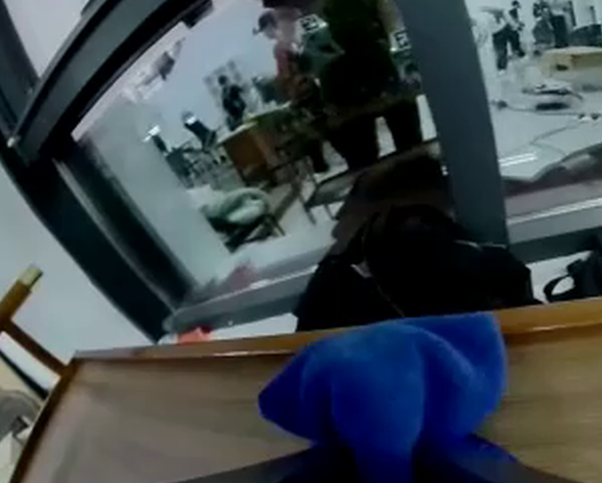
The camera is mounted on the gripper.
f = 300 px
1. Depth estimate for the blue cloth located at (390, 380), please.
That's 89 mm.
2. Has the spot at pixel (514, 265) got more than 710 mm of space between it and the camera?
No.
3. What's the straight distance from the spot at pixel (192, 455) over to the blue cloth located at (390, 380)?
141 mm or so.
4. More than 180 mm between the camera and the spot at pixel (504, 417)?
No.
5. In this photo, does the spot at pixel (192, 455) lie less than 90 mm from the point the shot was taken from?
No.
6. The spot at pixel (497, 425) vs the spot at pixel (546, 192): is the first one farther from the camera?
No.
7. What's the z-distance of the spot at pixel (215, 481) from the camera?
Depth: 62 mm.
